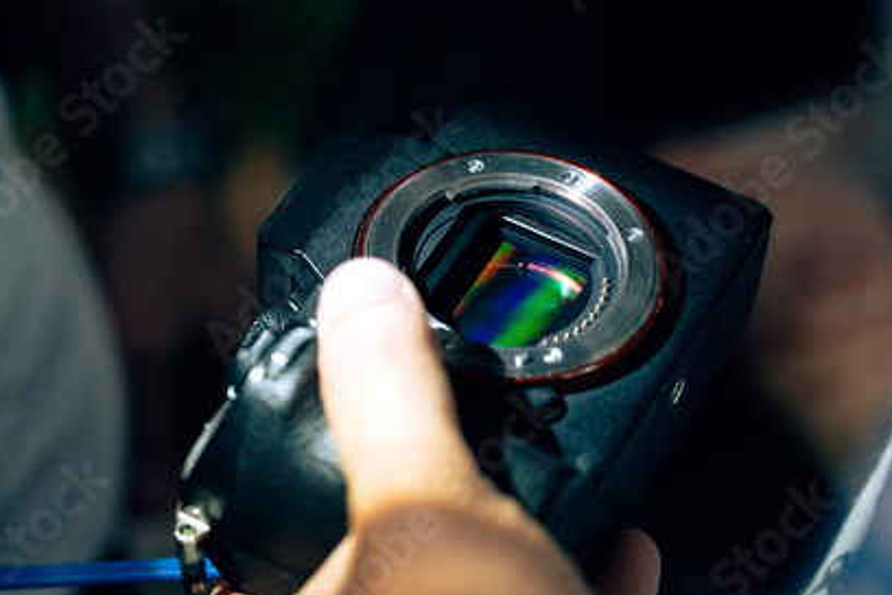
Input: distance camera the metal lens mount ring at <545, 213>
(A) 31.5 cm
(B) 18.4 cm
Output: (A)
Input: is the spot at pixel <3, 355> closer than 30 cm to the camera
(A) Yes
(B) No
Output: (B)
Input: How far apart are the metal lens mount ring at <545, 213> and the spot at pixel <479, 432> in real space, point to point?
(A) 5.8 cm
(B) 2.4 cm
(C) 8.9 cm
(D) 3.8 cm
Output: (A)
